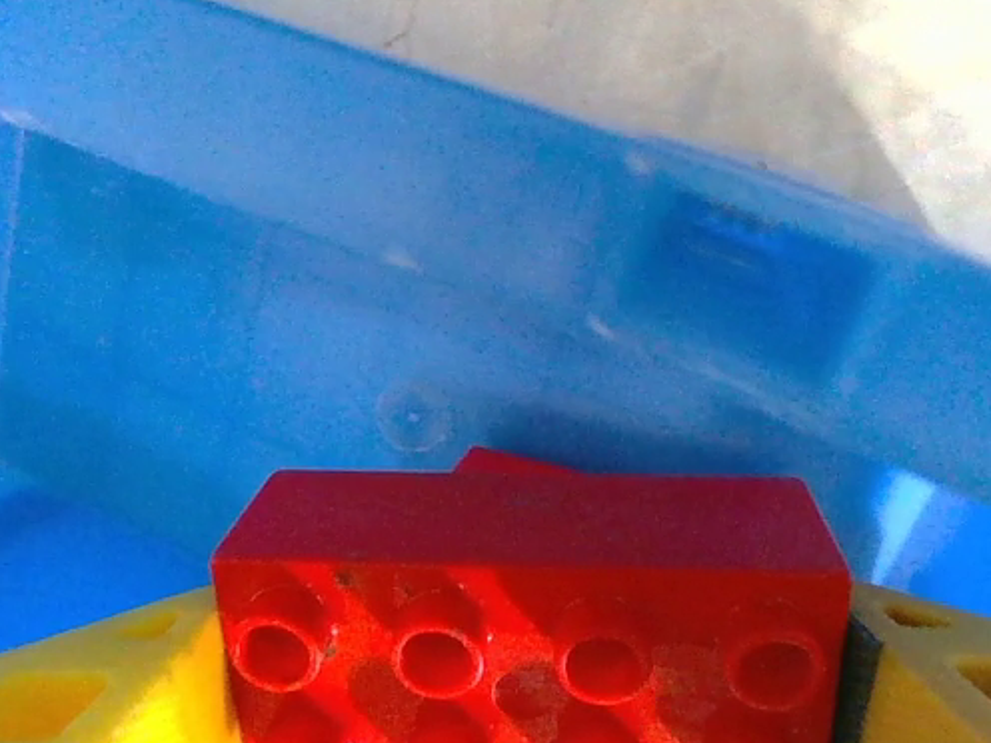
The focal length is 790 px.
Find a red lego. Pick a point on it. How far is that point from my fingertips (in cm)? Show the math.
Where the fingertips would meet: at (530, 627), depth ≈ 9.3 cm
Red lego: at (458, 640), depth ≈ 7.7 cm
Forward = object depth − fingertip depth = 7.7 − 9.3 = -1.6 cm
Right of the fingertips ≈ -0.7 cm
Down from the fingertips ≈ -0.5 cm
Distance = √(forward² + right² + down²) = √((-1.6)² + (-0.7)² + (-0.5)²) = 1.8 cm
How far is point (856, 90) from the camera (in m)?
0.14
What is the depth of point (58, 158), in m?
0.18
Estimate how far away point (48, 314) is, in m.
0.20
